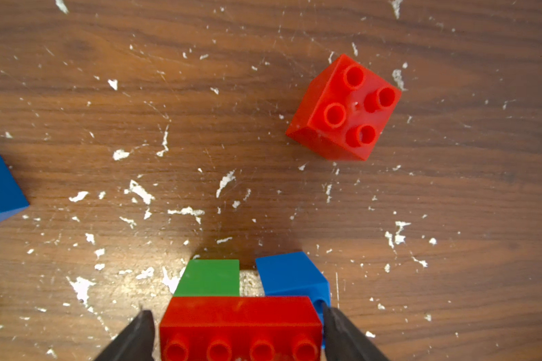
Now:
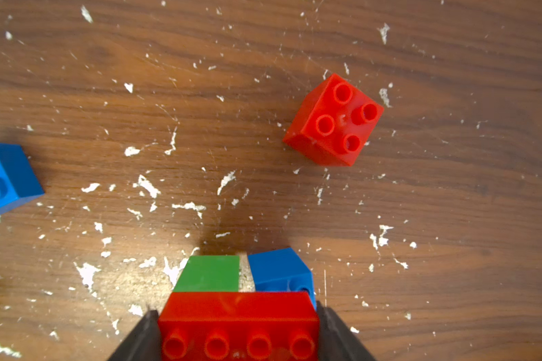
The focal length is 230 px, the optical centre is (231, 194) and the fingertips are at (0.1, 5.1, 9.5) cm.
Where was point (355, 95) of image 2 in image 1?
[368, 79]
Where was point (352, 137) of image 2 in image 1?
[366, 127]
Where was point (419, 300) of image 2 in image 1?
[440, 300]
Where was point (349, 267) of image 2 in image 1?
[363, 269]
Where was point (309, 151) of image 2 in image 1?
[315, 145]
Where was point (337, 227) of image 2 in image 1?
[348, 226]
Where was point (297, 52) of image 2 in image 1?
[298, 33]
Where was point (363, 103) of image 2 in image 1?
[378, 87]
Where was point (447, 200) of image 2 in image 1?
[469, 190]
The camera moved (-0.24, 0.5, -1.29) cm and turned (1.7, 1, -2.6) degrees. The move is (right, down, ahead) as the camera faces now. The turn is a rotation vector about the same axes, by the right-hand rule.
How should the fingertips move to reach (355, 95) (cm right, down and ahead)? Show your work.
Match in image 1: (368, 79)
Lens distortion: small
Corrected for the turn = (368, 79) rotated by (-1.7, -1, 2.6) degrees = (366, 95)
Disparity in x = 366 − 355 = 11 px
Pixels from centre = 366 − 231 = 135 px
Depth = (focal length × move right − pixels from centre × move ahead) ÷ disparity = (230 × (-0.24) − 135 × (-1.29)) ÷ 11 = (-55.2 − (-174.15)) ÷ 11 = 118.95 ÷ 11 = 10.8 cm
Right of the camera ≈ 5.8 cm
Down from the camera ≈ -4.3 cm
Offset = (right, down, depth) − fingertips = (5.8, -4.3, 10.8) − (0.1, 5.1, 9.5) = (5.7, -9.4, 1.3) cm
Between the fingers? no
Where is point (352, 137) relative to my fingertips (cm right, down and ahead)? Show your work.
Match in image 1: (366, 127)
Lens distortion: small
Corrected for the turn = (366, 127) rotated by (-1.7, -1, 2.6) degrees = (362, 141)
Disparity in x = 362 − 352 = 10 px
Pixels from centre = 362 − 231 = 131 px
Depth = (focal length × move right − pixels from centre × move ahead) ÷ disparity = (230 × (-0.24) − 131 × (-1.29)) ÷ 10 = (-55.2 − (-168.99)) ÷ 10 = 113.79 ÷ 10 = 11.4 cm
Right of the camera ≈ 6.0 cm
Down from the camera ≈ -2.6 cm
Offset = (right, down, depth) − fingertips = (6.0, -2.6, 11.4) − (0.1, 5.1, 9.5) = (5.9, -7.7, 1.9) cm
Between the fingers? no
